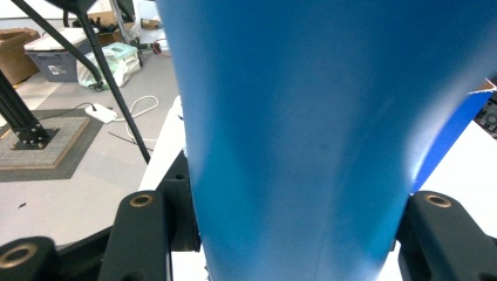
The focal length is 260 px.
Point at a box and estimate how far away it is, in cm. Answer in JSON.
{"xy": [18, 67], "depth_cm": 204.0}
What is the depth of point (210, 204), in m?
0.066
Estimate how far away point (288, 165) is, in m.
0.051
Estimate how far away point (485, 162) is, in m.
0.403
